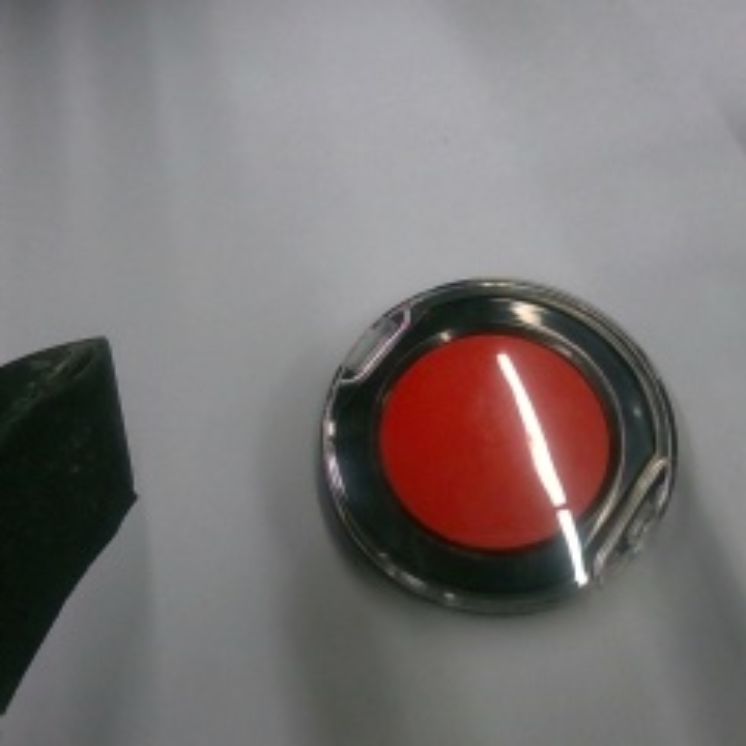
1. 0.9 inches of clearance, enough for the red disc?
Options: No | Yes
No
